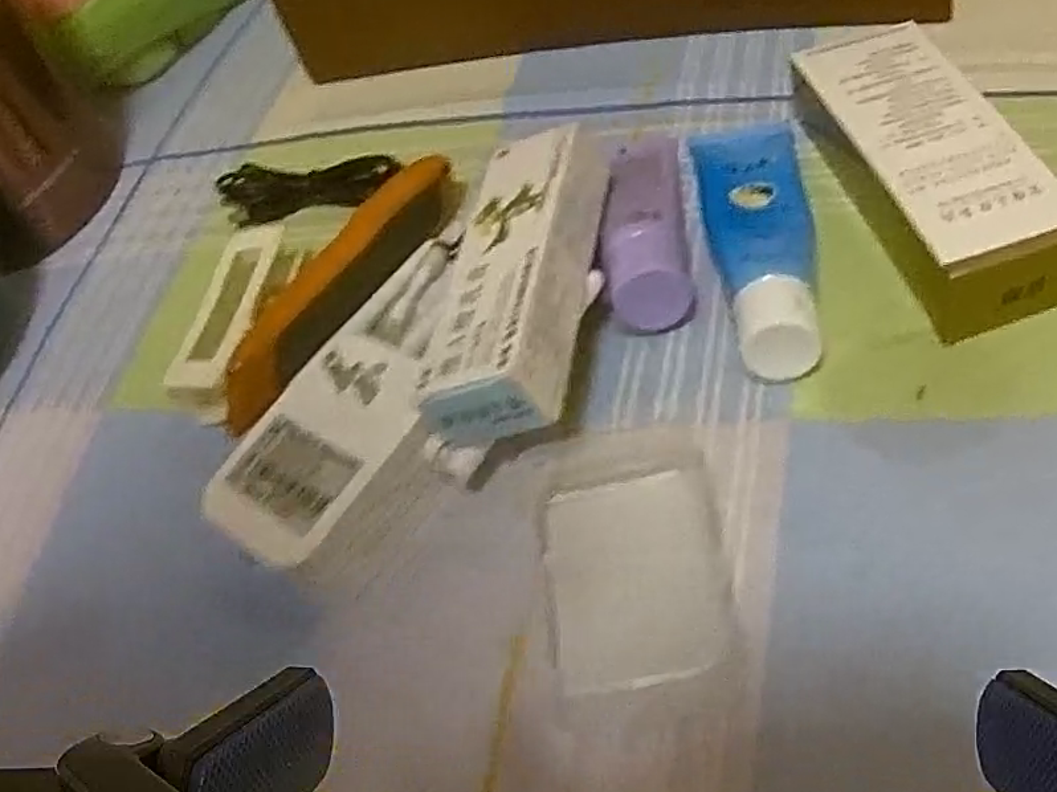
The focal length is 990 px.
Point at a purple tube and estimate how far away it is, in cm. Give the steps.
Position in the image: (648, 248)
Edges: (599, 244), (687, 232)
Size in the image = sqrt((687 - 599)**2 + (244 - 232)**2) = 89 px
Real size ~ 3.2 cm
Depth = focal length * real size / size in the image = 990 * 3.2 / 89 = 35.6 cm
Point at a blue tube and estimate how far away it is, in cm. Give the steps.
Position in the image: (760, 241)
Edges: (714, 267), (817, 245)
Size in the image = sqrt((817 - 714)**2 + (267 - 245)**2) = 105 px
Real size ~ 3.9 cm
Depth = focal length * real size / size in the image = 990 * 3.9 / 105 = 36.8 cm
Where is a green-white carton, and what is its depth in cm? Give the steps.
Position in the image: (513, 288)
Edges: (452, 270), (588, 305)
Size in the image = sqrt((588 - 452)**2 + (305 - 270)**2) = 140 px
Real size ~ 4.8 cm
Depth = focal length * real size / size in the image = 990 * 4.8 / 140 = 33.9 cm
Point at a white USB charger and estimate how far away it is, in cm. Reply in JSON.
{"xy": [307, 473], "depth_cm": 30.8}
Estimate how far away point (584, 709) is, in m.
0.28
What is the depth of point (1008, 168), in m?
0.33
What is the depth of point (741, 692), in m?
0.28
